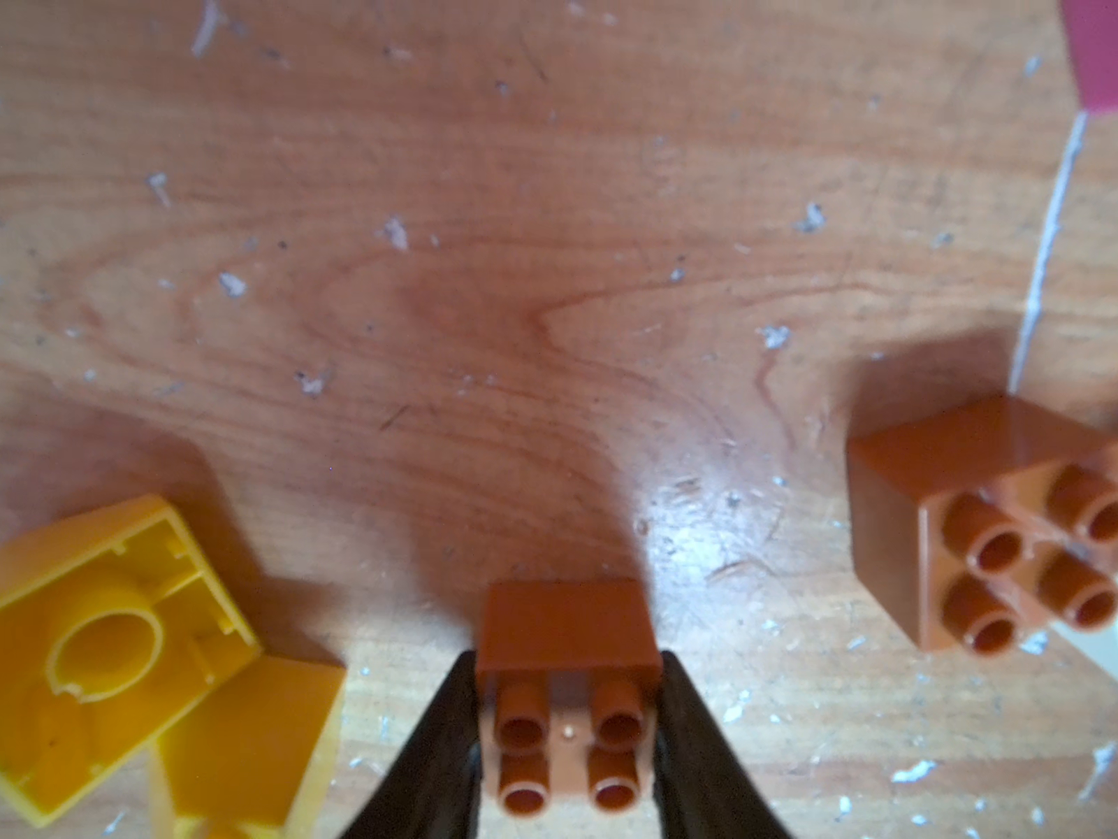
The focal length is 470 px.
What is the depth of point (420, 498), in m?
0.089
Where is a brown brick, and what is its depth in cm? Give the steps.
Position in the image: (563, 625)
Edges: (483, 700), (654, 695)
Apparent size = sqrt((654 - 483)^2 + (700 - 695)^2) = 171 px
Real size: about 2.9 cm
Distance from the camera = focal length * real size / apparent size = 470 * 2.9 / 171 = 8.0 cm
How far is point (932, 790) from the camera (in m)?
0.126
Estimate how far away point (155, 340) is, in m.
0.076
